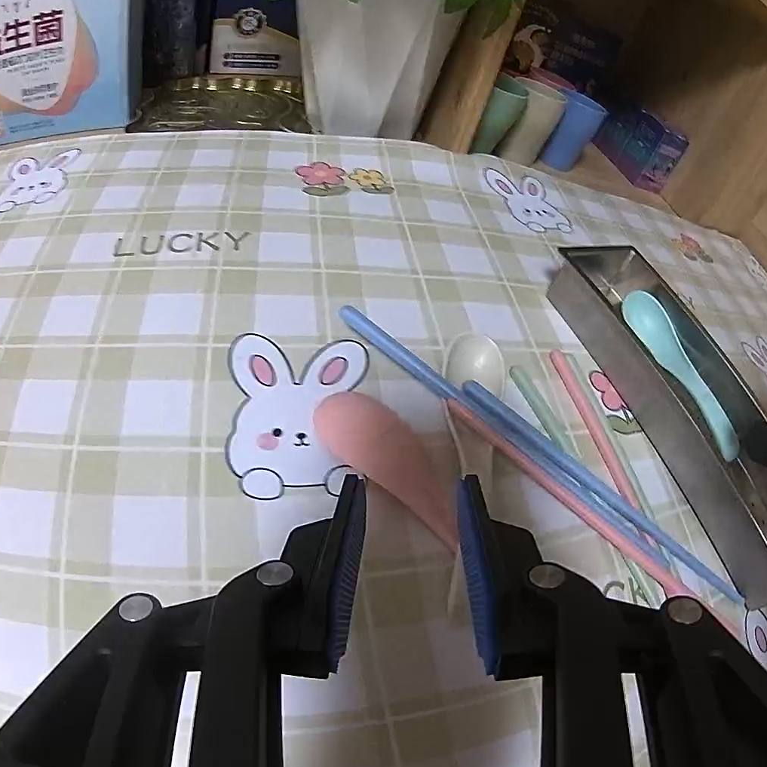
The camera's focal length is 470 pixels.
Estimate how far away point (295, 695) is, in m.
0.142
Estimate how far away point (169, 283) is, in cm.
24.9
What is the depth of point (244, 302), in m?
0.254
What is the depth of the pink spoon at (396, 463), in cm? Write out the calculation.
Physical size ≈ 3.1 cm
Endpoints: (379, 486), (418, 436)
Size in the image = √((418 - 379)² + (486 - 436)²) = 63 px
Distance from the camera = focal length · physical size / size in the image = 470 · 3.1 / 63 = 23.1 cm
